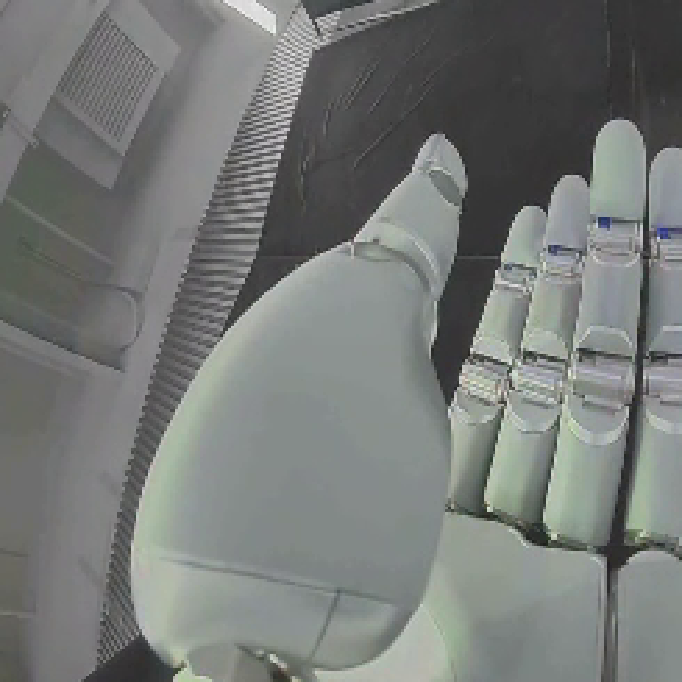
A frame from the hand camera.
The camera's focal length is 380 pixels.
does the spot at <96, 307> exceed 3.4 feet in distance from the camera
yes
From the camera, how far is the spot at <207, 143> (feet)? Round it.
~6 feet
Judge whether the spot at <580, 109> lies more than 1 foot away from the camera.
yes
I'm checking: the spot at <388, 65> further than 8.2 feet from the camera?
no
